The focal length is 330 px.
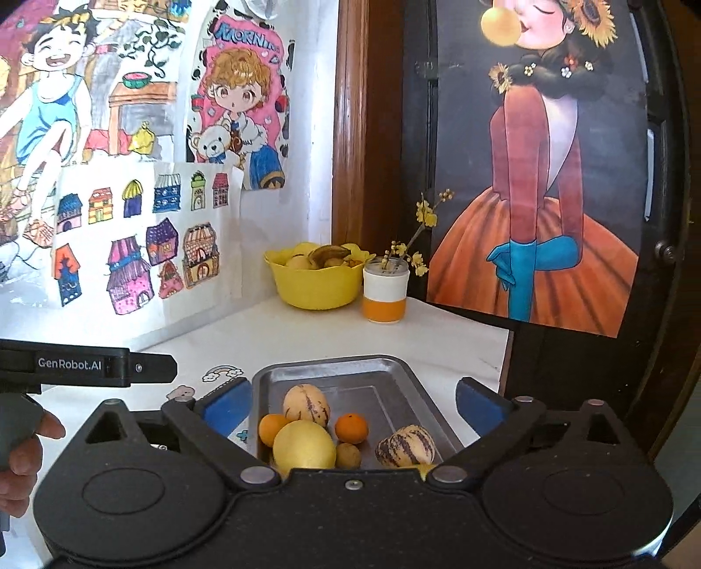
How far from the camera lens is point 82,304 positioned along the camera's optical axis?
33.0 centimetres

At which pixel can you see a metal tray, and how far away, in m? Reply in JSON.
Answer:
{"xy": [333, 370], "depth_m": 0.430}

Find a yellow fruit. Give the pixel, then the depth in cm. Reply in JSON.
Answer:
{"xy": [303, 444], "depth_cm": 24.7}

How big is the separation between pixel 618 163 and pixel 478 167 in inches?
15.62

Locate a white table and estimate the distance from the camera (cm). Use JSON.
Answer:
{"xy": [307, 337], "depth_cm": 53.4}

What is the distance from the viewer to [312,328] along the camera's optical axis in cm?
56.1

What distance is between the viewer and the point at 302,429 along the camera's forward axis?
0.858 ft

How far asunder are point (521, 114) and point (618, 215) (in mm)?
362

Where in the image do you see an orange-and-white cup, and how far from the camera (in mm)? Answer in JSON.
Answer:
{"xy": [386, 291], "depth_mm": 561}

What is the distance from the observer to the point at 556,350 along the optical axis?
0.800 m

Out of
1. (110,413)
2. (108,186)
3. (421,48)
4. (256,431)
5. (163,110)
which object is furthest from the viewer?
(421,48)

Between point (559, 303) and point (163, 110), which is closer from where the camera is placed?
point (163, 110)

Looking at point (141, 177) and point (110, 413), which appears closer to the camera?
point (110, 413)

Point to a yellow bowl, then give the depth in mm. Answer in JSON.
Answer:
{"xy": [313, 285], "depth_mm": 574}

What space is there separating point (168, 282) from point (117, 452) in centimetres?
46.8

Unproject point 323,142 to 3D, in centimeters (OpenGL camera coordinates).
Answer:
(-6.8, 35.8, -68.7)

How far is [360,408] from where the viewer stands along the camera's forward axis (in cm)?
36.6

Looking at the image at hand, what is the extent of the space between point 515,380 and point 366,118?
2.699 feet

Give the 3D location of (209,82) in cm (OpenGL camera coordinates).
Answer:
(-24.3, 36.4, -42.2)

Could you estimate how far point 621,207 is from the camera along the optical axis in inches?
23.83

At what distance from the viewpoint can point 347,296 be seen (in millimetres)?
618

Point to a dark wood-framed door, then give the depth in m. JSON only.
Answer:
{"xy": [373, 131], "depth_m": 0.672}

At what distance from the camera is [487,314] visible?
0.861 meters
